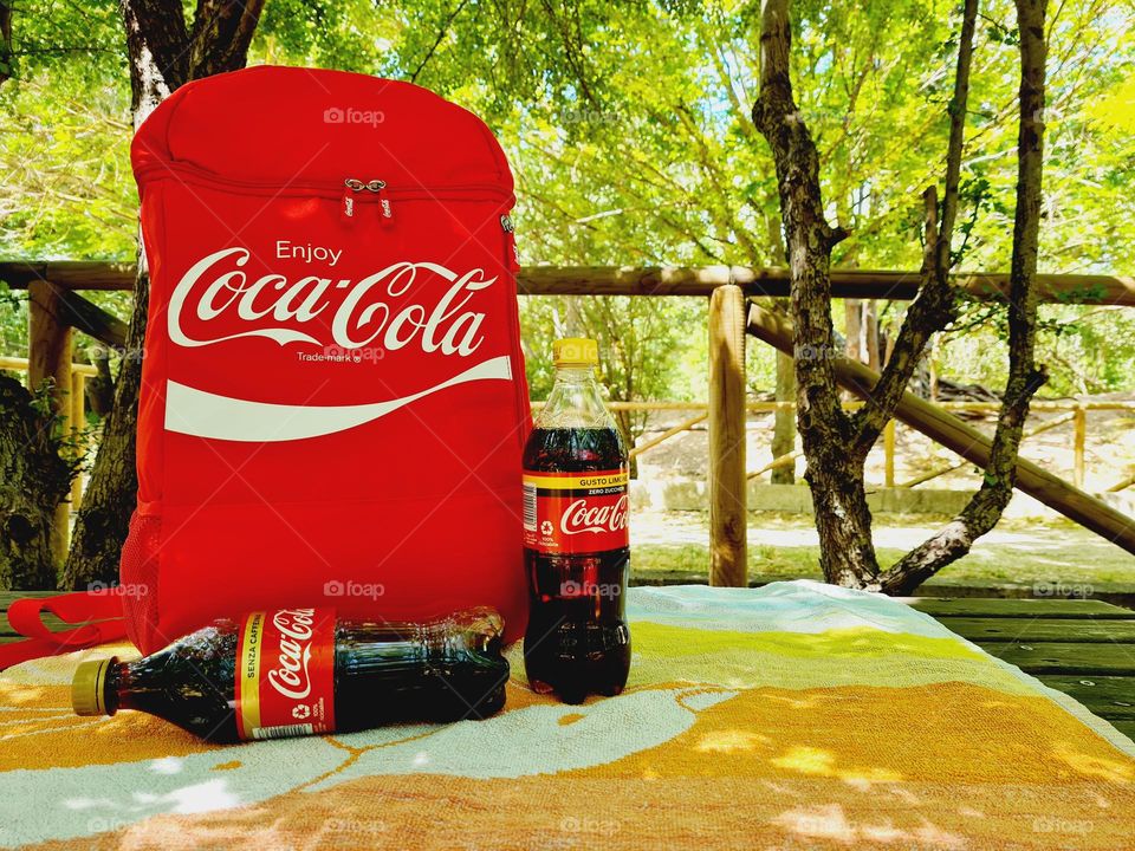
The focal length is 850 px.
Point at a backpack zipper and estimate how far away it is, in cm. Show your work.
Location: (328, 187)
Edge pixels: (140, 176), (512, 197)
Size in the image = √((512 − 140)² + (197 − 176)²) = 373 px
Real size ≈ 25.5 cm
Distance = focal length × real size ÷ size in the image = 850 × 25.5 ÷ 373 = 58.1 cm
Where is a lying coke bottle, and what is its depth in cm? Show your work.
Location: (309, 676)
Edge pixels: (71, 694), (507, 662)
Size in the image = √((507 − 71)² + (694 − 662)²) = 437 px
Real size ≈ 24.2 cm
Distance = focal length × real size ÷ size in the image = 850 × 24.2 ÷ 437 = 47.1 cm
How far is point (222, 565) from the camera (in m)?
0.538
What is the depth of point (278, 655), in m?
0.459
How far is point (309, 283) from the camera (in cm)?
56.4
